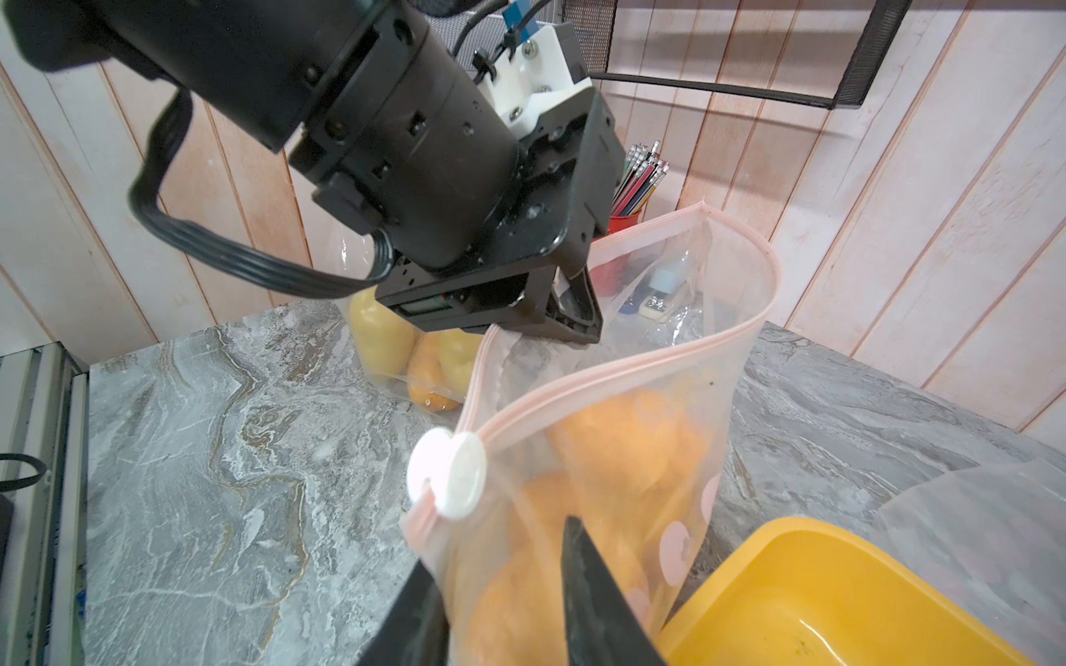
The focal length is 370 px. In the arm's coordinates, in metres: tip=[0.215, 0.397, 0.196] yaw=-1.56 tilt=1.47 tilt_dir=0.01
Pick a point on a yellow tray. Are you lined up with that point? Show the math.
Yellow tray: pixel (808, 598)
Spot straight below the gripper: below the image
Offset right in the image ≈ 0.191 m
Offset up in the image ≈ 0.061 m
Image right, in the arm's axes = (cos(yaw), sin(yaw)) = (cos(-1.56), sin(-1.56)) = (0.011, -1.000)
Image up, in the arm's axes = (-sin(yaw), cos(yaw)) = (1.000, 0.011)
Move = offset right × image right + offset up × image up = 0.191 × (0.011, -1.000) + 0.061 × (1.000, 0.011) = (0.063, -0.190) m
New position = tip + move = (0.215, 0.397) + (0.063, -0.190) = (0.278, 0.207) m
Distance to move = √(0.063² + (-0.190)²) = 0.200 m
Lined up (within 0.02 m)? 0.200 ≥ 0.02, so no
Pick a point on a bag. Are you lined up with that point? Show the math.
Bag: pixel (420, 366)
Spot straight below the gripper: below the image
Offset right in the image ≈ -0.079 m
Offset up in the image ≈ 0.206 m
Image right, in the arm's axes = (cos(yaw), sin(yaw)) = (cos(-1.56), sin(-1.56)) = (0.011, -1.000)
Image up, in the arm's axes = (-sin(yaw), cos(yaw)) = (1.000, 0.011)
Move = offset right × image right + offset up × image up = -0.079 × (0.011, -1.000) + 0.206 × (1.000, 0.011) = (0.205, 0.081) m
New position = tip + move = (0.215, 0.397) + (0.205, 0.081) = (0.420, 0.478) m
Distance to move = √(0.205² + 0.081²) = 0.220 m
Lined up (within 0.02 m)? 0.220 ≥ 0.02, so no
